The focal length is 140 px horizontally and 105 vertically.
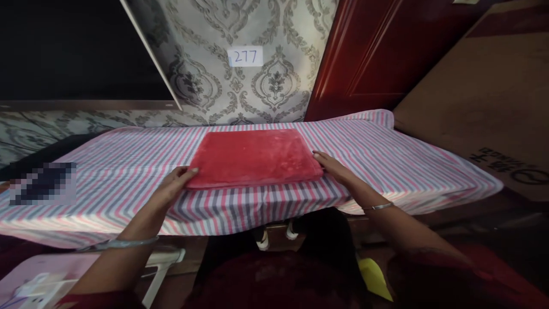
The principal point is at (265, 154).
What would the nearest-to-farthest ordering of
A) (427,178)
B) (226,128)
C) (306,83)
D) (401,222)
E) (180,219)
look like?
(401,222) < (180,219) < (427,178) < (306,83) < (226,128)

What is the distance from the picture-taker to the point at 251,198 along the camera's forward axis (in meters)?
0.369

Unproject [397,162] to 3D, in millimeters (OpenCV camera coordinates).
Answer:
(489, 37, 508)

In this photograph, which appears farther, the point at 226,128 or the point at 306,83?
the point at 226,128

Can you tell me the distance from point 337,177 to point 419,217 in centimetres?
136.2

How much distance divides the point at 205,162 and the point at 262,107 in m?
0.491

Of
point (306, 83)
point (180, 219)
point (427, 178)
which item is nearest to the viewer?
point (180, 219)

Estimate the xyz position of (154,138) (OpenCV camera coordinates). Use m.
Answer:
(-0.491, -0.096, 0.616)

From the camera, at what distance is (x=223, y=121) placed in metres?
0.743

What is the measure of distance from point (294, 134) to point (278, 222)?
0.844 meters

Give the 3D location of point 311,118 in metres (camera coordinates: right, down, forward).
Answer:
(0.255, -0.257, 0.745)

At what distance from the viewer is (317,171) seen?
14.09 inches

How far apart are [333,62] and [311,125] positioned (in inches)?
12.90

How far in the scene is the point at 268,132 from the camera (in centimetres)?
52.3

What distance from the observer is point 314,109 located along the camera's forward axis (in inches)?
27.80

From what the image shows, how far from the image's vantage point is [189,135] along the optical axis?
0.634 m

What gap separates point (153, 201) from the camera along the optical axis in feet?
0.911

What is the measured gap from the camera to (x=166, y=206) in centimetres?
28.8

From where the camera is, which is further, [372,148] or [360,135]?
[360,135]

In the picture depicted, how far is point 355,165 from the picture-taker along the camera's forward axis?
48.5cm

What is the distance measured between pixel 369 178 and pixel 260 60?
0.679 meters

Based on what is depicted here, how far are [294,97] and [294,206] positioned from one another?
0.631 m
